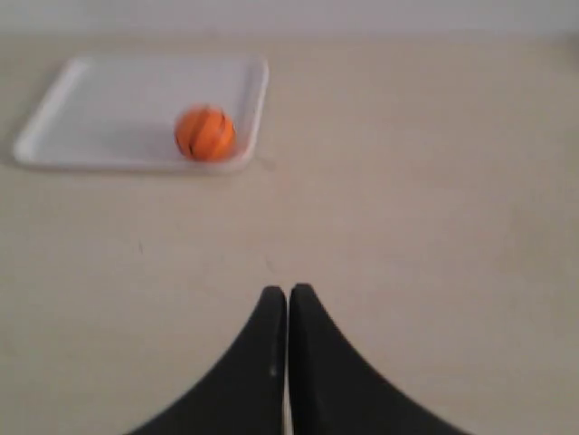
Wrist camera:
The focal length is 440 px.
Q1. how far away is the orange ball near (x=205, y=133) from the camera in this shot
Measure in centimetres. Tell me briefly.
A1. The distance from the camera to the orange ball near (x=205, y=133) is 43.2 cm.

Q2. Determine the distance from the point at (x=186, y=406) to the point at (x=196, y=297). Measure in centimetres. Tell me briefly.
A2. The straight-line distance between the point at (x=186, y=406) and the point at (x=196, y=297) is 32.6 cm.

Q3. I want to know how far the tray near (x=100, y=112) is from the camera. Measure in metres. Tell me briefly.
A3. Along the camera's viewing axis, the tray near (x=100, y=112) is 0.569 m out.

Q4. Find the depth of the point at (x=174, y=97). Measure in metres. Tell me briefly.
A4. Along the camera's viewing axis, the point at (x=174, y=97) is 0.579 m out.

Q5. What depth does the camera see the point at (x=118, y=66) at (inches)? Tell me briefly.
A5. The distance from the camera to the point at (x=118, y=66) is 24.9 in.

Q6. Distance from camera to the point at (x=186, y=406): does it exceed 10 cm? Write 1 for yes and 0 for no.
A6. 0

